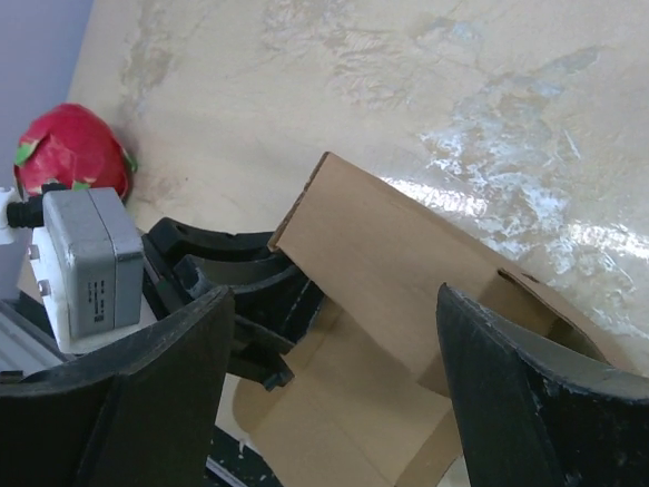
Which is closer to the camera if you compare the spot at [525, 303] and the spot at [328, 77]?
The spot at [525, 303].
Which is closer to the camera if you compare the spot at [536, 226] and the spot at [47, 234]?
The spot at [47, 234].
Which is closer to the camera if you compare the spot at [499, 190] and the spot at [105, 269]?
The spot at [105, 269].
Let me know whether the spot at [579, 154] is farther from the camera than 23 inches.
No.
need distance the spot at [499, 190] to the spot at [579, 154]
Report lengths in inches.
1.9 inches.
